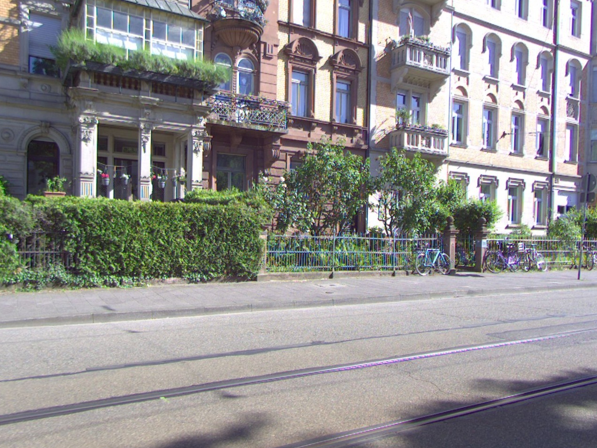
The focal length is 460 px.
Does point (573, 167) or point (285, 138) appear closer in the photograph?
point (285, 138)

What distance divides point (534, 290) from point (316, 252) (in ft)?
20.2

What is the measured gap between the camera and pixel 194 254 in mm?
11112

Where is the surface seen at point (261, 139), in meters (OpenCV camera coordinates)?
(-1.51, -3.31, 18.79)

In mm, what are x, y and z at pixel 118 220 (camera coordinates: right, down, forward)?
(-4066, -93, 10037)

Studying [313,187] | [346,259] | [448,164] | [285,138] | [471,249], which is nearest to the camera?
[346,259]

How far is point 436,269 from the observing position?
15378 mm

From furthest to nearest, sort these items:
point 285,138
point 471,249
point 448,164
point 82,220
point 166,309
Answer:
1. point 448,164
2. point 285,138
3. point 471,249
4. point 82,220
5. point 166,309

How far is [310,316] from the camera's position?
847 cm

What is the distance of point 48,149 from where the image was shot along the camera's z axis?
17333 mm

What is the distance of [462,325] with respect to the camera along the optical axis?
7782 millimetres

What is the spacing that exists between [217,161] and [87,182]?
6.22 m

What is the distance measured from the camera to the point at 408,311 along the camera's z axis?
367 inches

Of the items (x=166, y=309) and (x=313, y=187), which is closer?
(x=166, y=309)

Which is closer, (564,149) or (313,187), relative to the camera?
(313,187)

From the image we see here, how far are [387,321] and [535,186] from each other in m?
26.0

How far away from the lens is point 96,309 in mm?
7635

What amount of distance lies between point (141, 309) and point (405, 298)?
6284 millimetres

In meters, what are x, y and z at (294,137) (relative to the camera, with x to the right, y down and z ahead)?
(-0.21, -3.54, 19.82)

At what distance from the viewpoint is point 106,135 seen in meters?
15.5

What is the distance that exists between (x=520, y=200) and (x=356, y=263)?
18703mm

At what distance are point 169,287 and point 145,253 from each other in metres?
0.95

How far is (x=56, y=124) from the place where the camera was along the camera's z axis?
14.8 meters
